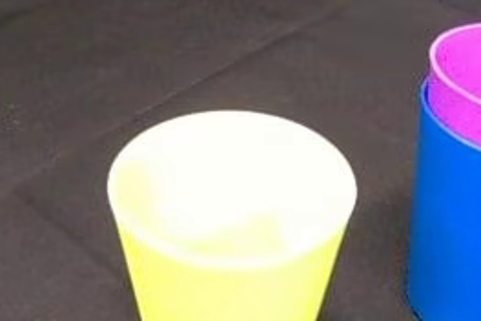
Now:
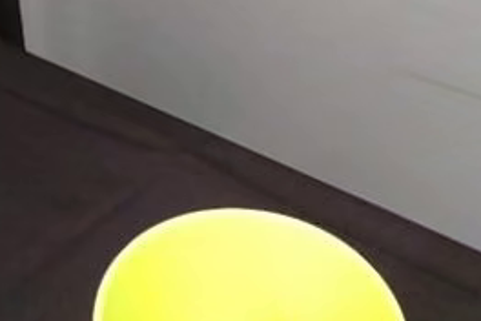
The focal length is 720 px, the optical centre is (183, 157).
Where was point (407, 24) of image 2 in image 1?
out of view
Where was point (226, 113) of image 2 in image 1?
hidden
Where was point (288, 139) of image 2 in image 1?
hidden
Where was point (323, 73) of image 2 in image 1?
out of view
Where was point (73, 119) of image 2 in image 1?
out of view
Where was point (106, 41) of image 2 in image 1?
out of view
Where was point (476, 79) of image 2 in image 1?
out of view
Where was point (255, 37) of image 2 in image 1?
out of view
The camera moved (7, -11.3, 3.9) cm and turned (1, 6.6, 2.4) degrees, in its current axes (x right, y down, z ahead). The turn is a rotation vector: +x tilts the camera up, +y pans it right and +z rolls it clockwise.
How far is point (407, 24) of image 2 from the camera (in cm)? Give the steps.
Same point in image 1: out of view, so can't triangulate
Estimated depth ≈ 64.4 cm
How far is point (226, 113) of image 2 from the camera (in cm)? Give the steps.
Same point in image 1: hidden, so can't triangulate
Estimated depth ≈ 84.3 cm
